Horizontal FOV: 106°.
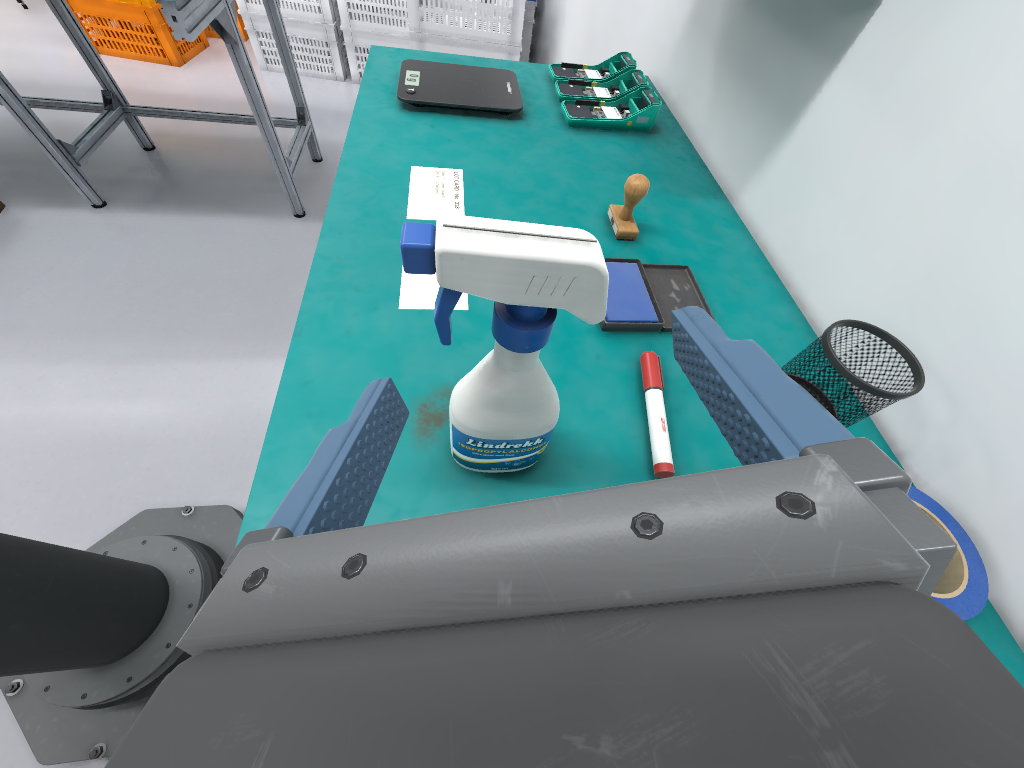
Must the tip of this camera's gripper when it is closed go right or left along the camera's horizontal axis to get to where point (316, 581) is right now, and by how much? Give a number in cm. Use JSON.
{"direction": "left", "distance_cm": 4.1}

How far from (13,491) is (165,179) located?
1345 millimetres

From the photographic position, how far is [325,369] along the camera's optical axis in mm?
373

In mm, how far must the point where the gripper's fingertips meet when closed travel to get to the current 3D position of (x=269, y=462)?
275

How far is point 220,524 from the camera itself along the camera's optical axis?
3.018 ft

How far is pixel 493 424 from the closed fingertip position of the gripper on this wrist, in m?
0.114

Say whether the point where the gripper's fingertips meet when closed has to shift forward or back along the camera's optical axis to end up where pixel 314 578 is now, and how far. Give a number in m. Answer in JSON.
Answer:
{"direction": "back", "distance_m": 0.086}

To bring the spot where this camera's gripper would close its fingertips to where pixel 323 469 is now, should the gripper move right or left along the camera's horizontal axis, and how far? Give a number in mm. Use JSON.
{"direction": "left", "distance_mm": 63}

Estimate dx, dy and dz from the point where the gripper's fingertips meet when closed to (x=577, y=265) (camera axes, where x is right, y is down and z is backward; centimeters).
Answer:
(2.2, -4.3, -0.9)

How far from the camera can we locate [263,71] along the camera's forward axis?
224.8 centimetres

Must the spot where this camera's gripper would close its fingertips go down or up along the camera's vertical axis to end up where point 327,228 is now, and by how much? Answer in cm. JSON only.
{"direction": "up", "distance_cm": 18.7}

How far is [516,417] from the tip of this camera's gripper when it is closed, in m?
0.109

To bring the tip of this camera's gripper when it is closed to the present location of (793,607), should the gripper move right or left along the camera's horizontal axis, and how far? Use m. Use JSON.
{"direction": "right", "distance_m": 0.027}

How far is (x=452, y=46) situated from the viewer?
167.6cm

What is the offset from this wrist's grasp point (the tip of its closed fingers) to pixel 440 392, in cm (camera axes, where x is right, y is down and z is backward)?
(-7.6, 1.5, -22.0)

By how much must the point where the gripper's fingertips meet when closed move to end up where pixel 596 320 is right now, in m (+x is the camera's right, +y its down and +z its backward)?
(0.036, -0.025, -0.040)

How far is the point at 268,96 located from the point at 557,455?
9.036 feet

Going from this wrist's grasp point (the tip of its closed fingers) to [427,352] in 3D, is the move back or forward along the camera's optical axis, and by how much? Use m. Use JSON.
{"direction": "forward", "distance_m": 0.244}

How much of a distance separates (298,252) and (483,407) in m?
1.574

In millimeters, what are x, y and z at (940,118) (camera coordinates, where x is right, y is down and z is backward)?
(406, -251, -366)
